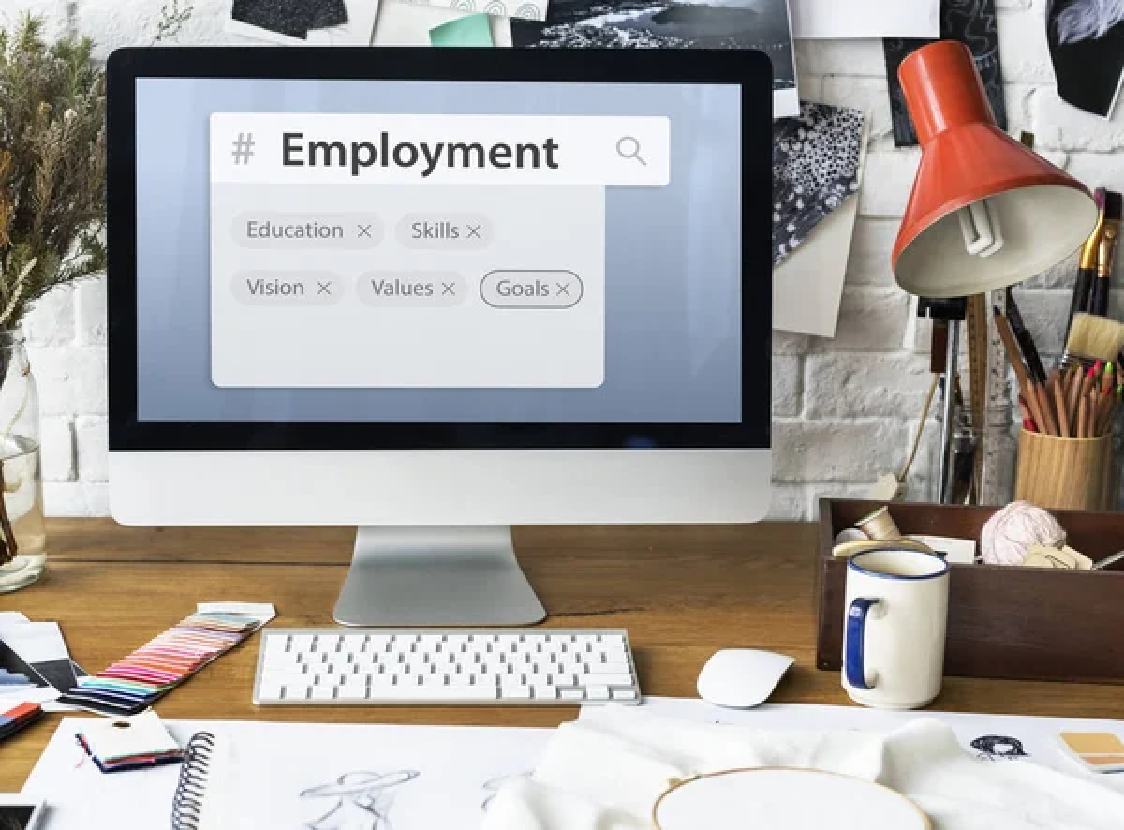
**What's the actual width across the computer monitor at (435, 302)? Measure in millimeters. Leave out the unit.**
517

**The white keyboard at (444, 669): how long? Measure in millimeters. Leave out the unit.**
276

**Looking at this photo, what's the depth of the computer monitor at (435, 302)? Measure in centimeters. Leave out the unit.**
161.0

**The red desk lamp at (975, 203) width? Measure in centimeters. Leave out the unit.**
14.2

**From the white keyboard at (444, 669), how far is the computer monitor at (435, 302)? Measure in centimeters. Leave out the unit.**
29.8

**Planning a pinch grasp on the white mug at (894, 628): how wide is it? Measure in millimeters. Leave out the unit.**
71

